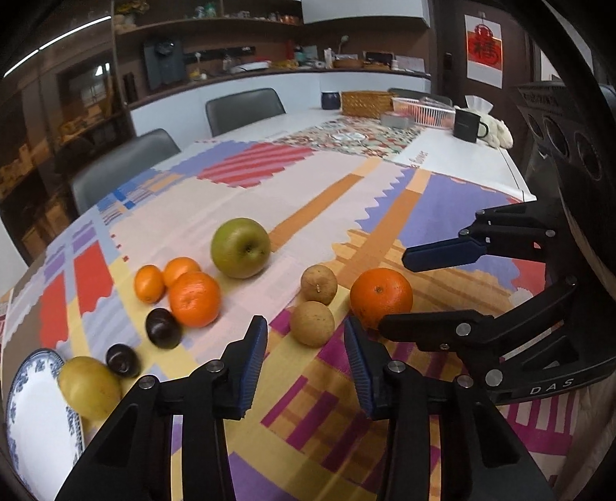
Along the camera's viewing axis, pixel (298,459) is 95 millimeters out.
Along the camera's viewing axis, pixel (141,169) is 529 millimeters out.
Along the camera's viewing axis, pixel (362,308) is 138 millimeters out.
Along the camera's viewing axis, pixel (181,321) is 144 millimeters out.
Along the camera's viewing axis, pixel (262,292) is 183 millimeters out.
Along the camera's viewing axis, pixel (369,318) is 136 millimeters out.
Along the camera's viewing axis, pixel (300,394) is 124 millimeters out.
